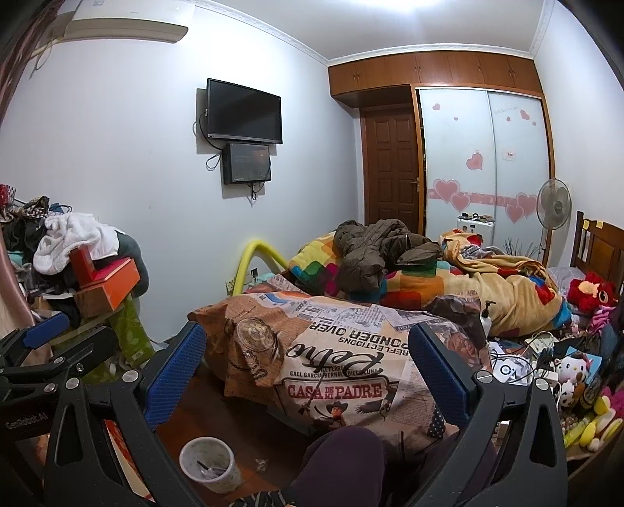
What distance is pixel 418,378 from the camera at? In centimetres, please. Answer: 48.8 cm
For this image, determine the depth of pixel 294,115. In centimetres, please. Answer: 199.6 cm
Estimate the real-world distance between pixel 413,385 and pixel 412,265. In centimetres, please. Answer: 56.2 cm
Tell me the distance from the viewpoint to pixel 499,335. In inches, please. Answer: 26.1 in
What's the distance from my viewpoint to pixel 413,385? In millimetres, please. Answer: 476 mm
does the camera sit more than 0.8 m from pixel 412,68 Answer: yes
